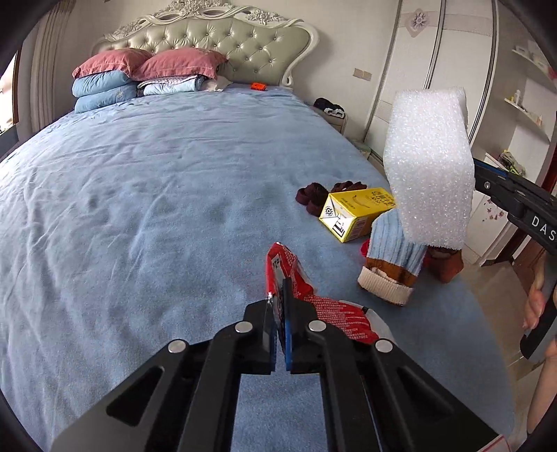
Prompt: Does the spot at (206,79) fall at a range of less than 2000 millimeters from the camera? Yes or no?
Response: yes

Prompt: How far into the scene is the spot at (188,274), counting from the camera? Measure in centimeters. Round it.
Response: 17 centimeters

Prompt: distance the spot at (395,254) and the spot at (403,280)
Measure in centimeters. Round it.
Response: 3 centimeters

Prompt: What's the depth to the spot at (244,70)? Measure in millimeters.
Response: 1355 millimeters

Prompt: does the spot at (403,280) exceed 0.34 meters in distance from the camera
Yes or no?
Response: no

